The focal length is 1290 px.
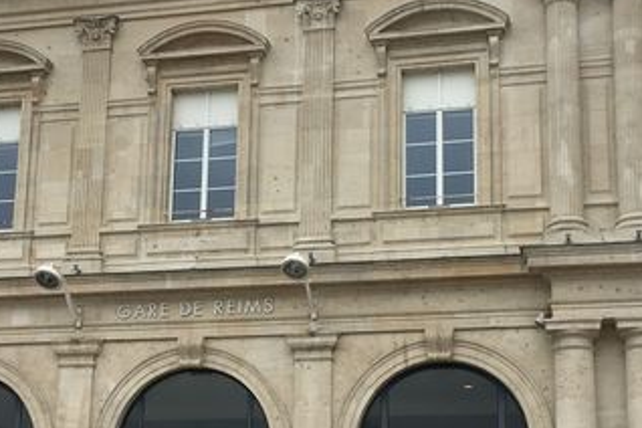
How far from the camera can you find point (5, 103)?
22863mm

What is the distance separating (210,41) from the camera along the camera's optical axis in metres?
22.1

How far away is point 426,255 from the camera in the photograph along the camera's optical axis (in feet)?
65.5

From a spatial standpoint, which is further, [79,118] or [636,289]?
[79,118]

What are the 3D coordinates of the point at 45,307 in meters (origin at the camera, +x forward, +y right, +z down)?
(21.22, -4.56, 1.55)

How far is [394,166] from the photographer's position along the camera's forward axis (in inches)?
820

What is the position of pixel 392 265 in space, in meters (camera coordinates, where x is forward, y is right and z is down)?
(19.77, 1.10, 0.79)

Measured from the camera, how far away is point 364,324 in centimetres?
1999

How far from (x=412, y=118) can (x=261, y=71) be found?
2707 mm

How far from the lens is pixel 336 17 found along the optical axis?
71.1ft

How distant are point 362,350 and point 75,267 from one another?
4.98 metres

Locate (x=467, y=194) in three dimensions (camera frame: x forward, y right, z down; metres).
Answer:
(20.53, 2.32, -0.30)

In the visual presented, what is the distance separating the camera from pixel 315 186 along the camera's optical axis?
20780mm

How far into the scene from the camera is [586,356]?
737 inches

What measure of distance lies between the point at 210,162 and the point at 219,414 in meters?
4.30

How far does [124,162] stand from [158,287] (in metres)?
2.52

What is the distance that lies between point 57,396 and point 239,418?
302 centimetres

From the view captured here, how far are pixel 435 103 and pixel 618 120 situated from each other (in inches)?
119

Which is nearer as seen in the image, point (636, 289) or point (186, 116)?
point (636, 289)

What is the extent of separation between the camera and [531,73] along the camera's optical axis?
20.6 meters
